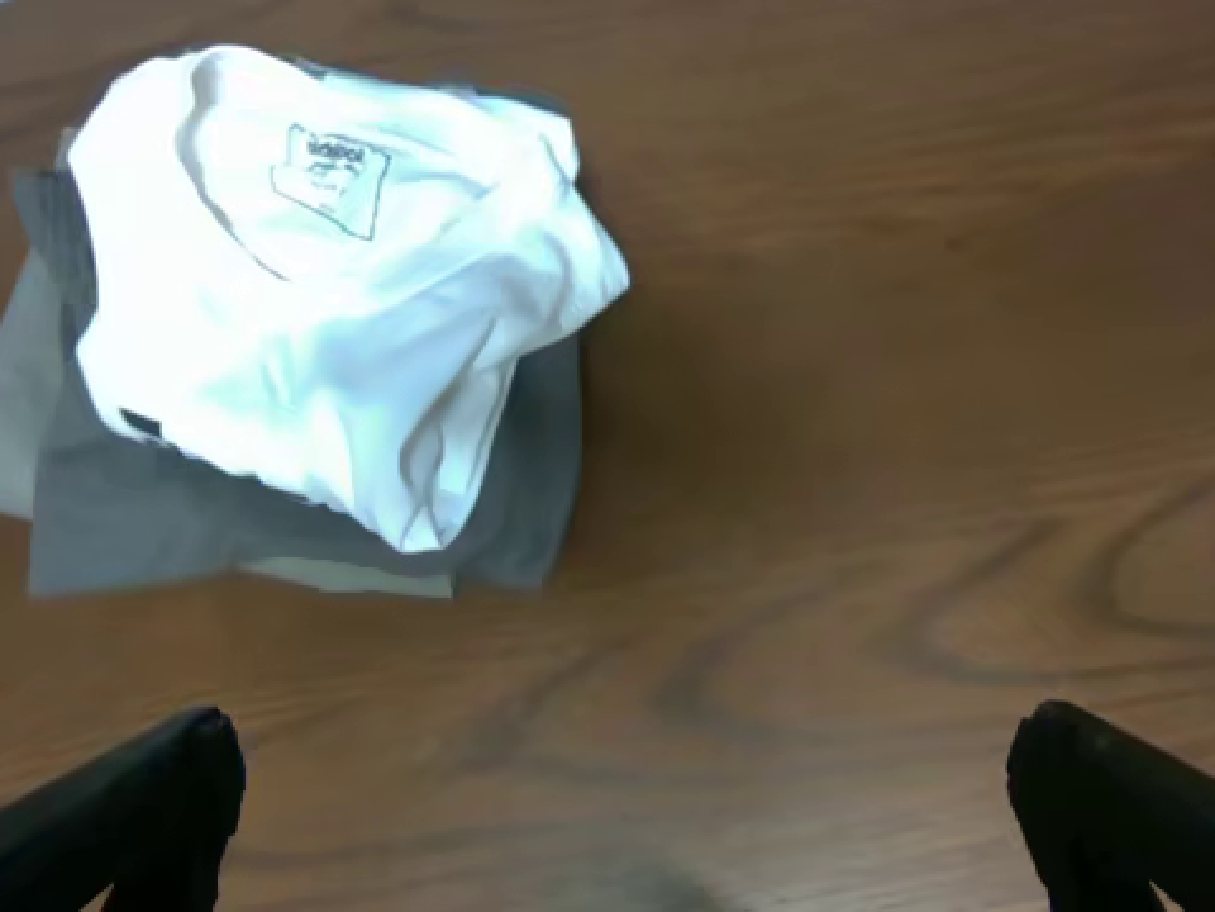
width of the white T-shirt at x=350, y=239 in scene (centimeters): 22.7
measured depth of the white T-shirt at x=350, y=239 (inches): 14.3
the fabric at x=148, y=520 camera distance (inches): 14.6
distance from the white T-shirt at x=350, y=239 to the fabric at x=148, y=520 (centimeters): 15.8
